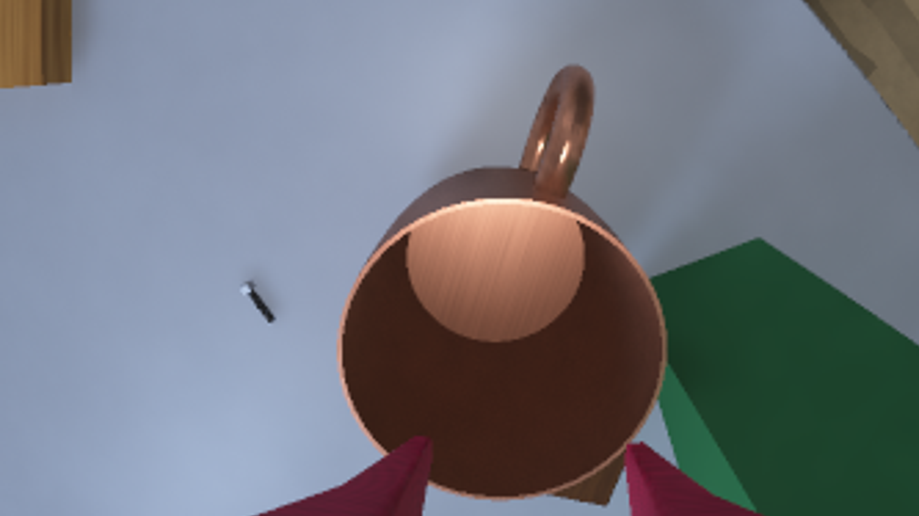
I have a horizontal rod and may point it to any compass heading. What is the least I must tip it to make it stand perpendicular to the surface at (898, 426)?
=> 0°.
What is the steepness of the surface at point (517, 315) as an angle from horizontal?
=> 0°.
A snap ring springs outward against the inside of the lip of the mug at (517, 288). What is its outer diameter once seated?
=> 86 millimeters.
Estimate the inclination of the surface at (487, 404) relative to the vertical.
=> 4°.
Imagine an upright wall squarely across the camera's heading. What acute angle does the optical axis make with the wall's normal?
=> 74°.
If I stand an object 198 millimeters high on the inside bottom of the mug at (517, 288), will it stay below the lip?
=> No.
